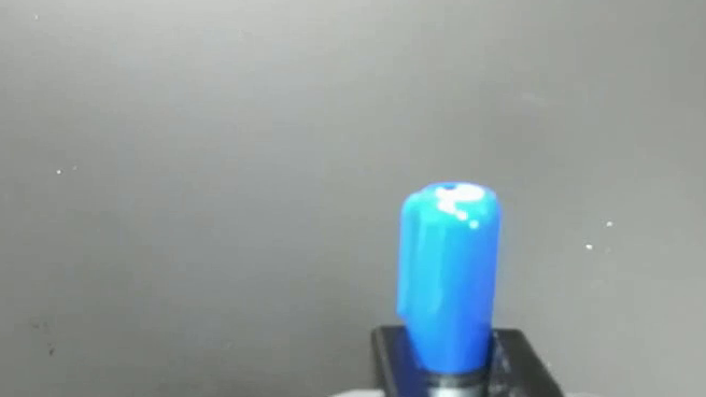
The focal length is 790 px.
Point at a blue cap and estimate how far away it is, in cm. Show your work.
Pixel: (452, 214)
Edge pixels: (398, 275), (495, 281)
Apparent span = sqrt((495 - 398)^2 + (281 - 275)^2) = 97 px
Physical span: about 2.0 cm
Distance from the camera = focal length * physical span / apparent span = 790 * 2.0 / 97 = 16.3 cm
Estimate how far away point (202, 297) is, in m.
0.366
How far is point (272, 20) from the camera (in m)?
0.352
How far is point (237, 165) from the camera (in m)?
0.359
